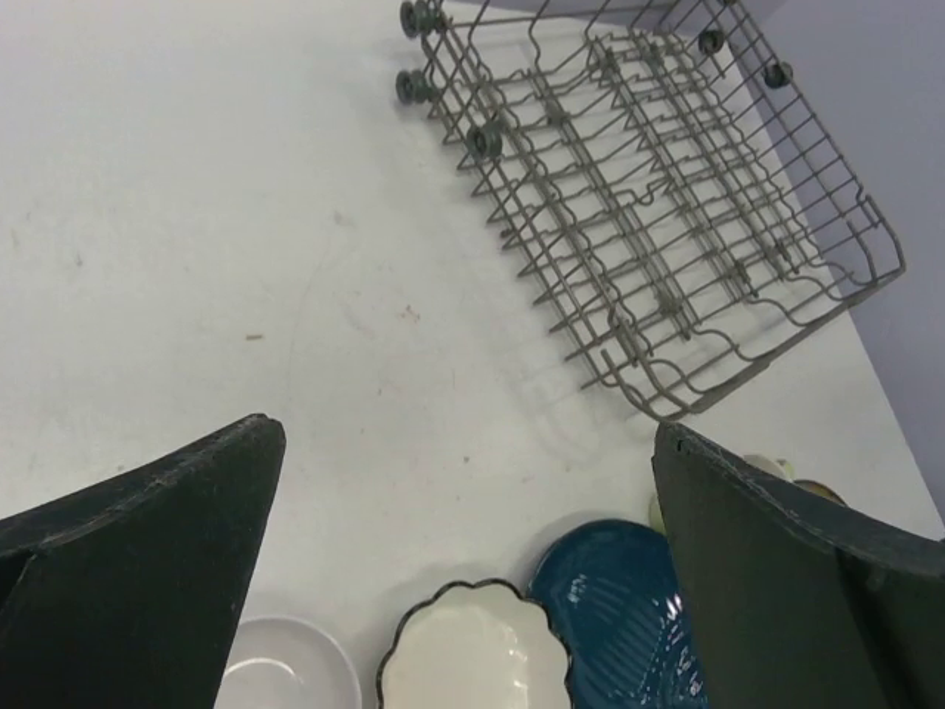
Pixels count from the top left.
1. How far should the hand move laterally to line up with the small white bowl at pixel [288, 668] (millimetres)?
122 millimetres left.
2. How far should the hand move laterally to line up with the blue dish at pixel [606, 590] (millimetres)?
95 millimetres right.
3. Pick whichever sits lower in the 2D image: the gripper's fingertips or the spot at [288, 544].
The spot at [288, 544].
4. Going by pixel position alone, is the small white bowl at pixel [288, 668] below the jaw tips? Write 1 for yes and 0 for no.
1.
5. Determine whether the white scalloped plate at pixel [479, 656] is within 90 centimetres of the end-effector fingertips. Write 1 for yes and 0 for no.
1
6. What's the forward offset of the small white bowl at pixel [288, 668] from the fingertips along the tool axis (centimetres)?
2.3 centimetres.
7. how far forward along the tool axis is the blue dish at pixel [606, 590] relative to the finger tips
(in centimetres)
9.4 centimetres.
